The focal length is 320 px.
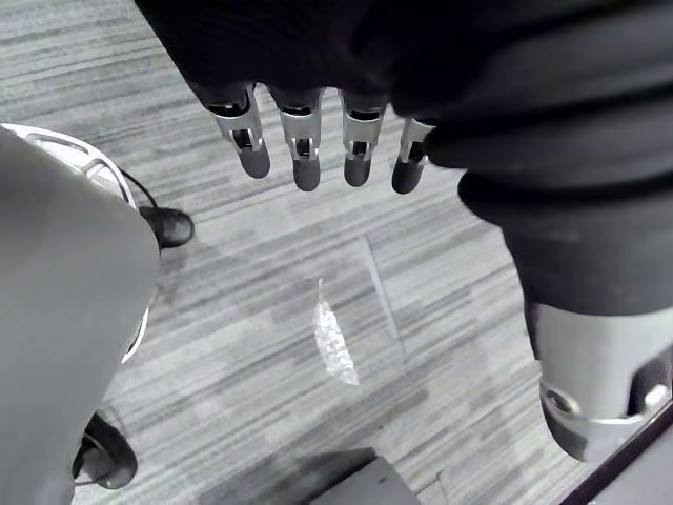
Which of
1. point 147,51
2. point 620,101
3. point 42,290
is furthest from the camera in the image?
point 147,51

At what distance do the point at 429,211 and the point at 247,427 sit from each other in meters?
0.588

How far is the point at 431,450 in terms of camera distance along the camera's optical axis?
752 mm

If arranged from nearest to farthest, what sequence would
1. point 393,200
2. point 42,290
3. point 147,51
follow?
point 42,290
point 147,51
point 393,200

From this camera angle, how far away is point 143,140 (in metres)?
0.531

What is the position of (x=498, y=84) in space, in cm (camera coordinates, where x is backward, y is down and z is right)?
(-4.9, -2.7, 2.4)

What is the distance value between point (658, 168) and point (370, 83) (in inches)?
2.40

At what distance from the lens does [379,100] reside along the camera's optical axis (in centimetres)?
11.7

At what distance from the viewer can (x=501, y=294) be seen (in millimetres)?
815

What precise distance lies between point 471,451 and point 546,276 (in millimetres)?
911

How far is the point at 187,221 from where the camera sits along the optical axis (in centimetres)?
55.0

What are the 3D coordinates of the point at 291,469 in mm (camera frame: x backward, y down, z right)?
(-632, 415, -106)

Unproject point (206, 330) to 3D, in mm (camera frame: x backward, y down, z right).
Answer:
(-569, 124, -248)

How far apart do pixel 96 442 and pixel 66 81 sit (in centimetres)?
56.9

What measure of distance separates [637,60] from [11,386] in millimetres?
233

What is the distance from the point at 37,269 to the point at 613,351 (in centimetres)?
21.5

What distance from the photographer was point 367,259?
680mm

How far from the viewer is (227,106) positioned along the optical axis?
0.118 meters

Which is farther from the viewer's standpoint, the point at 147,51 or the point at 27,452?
the point at 147,51

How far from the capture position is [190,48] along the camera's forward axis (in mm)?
81

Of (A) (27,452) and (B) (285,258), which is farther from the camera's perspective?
(B) (285,258)

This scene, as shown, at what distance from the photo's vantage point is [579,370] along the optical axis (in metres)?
0.082

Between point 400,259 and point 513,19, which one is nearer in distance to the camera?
point 513,19
